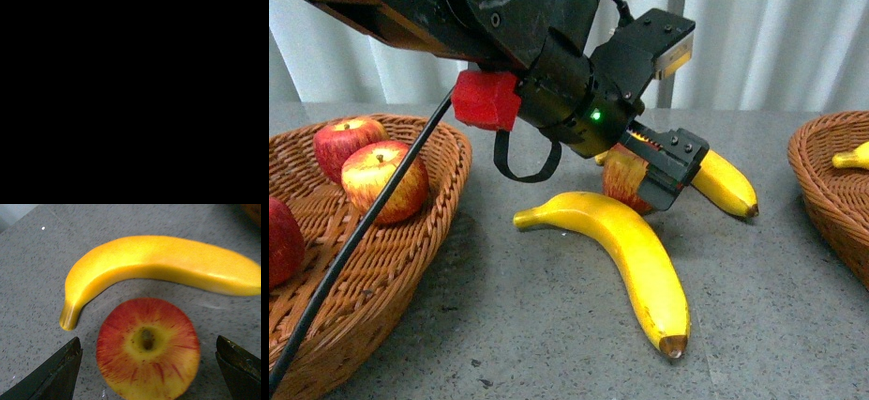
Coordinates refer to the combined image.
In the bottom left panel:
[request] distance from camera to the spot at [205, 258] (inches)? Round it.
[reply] about 5 inches
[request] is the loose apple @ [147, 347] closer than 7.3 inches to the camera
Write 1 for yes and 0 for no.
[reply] 1
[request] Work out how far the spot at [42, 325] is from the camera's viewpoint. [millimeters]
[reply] about 178 millimeters
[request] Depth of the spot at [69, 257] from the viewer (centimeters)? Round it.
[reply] about 21 centimeters
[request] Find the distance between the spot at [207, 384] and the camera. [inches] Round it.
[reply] about 5 inches
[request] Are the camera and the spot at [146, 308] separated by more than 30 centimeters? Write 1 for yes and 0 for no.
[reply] 0
